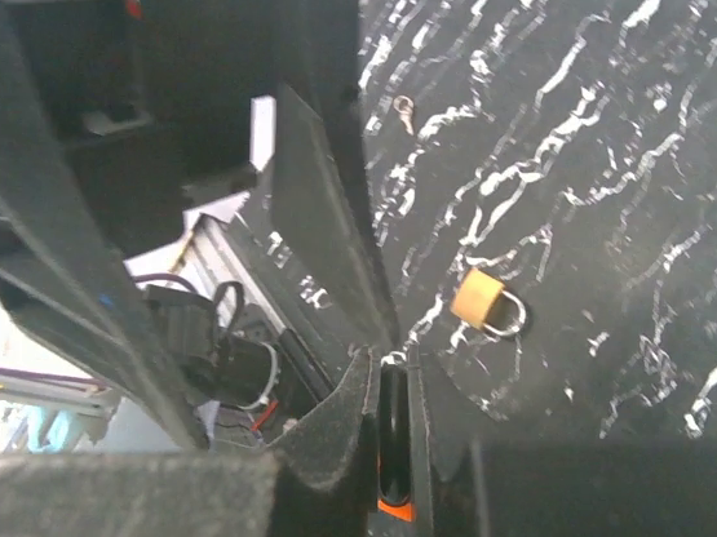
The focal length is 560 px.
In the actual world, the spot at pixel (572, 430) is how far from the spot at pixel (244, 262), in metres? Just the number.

0.453

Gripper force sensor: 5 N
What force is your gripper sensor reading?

5 N

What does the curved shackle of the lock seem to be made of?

Shiny metal, probably steel

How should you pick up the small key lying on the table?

Close the fingertips gently on its rounded head, keeping them low because it lies flat against the surface.

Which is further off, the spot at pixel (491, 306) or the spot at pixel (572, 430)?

spot at pixel (491, 306)

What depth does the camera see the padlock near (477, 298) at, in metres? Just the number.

0.387

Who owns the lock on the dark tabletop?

I can't tell from the photo who owns it.

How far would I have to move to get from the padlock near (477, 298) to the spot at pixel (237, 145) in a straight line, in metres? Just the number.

0.238

